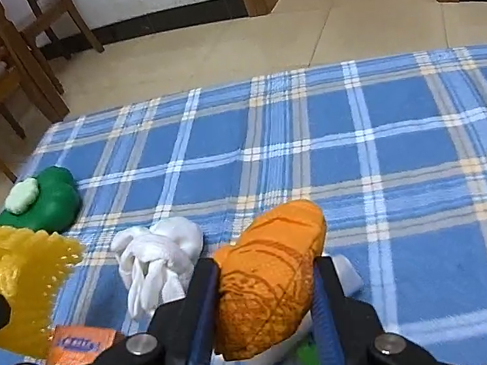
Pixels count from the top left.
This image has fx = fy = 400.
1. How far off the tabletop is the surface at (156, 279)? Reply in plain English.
It's 1.5 in up.
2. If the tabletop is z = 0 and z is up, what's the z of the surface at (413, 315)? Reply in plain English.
Its height is 0.0 in.
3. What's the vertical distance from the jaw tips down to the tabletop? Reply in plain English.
The drop is 3.3 in.
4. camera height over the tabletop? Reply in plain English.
The camera is at 7.7 in.
